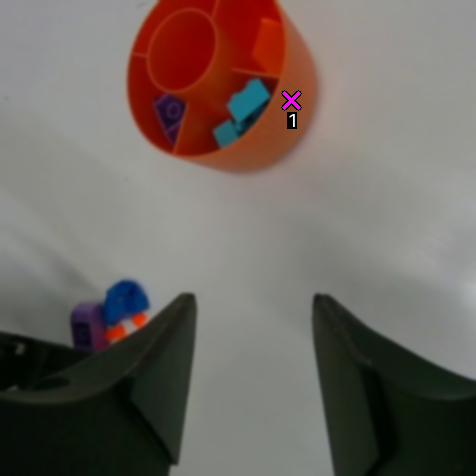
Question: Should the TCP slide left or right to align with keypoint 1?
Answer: Right.

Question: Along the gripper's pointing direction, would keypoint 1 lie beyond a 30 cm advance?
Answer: No.

